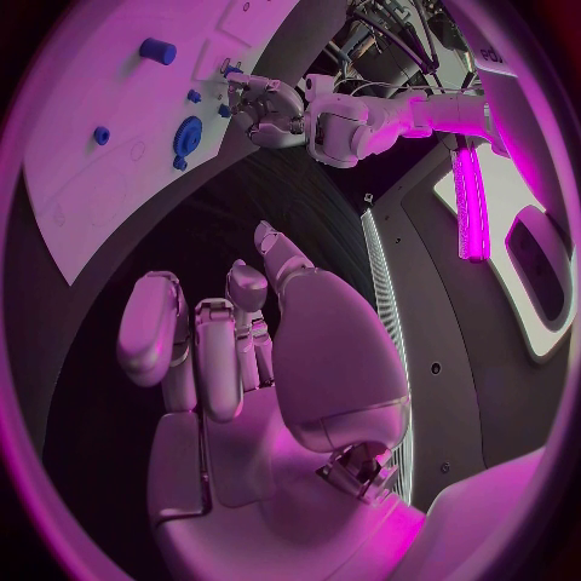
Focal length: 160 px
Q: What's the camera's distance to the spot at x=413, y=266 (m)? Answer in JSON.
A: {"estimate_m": 1.47}
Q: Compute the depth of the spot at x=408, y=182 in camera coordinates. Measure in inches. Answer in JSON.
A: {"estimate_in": 78}
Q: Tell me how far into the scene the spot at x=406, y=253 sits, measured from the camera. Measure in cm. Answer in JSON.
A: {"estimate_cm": 161}
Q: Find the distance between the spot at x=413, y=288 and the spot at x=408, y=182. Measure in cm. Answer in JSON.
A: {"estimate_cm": 165}
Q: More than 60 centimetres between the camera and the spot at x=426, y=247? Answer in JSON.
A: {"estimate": true}
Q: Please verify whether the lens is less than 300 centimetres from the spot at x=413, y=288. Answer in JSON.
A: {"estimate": true}
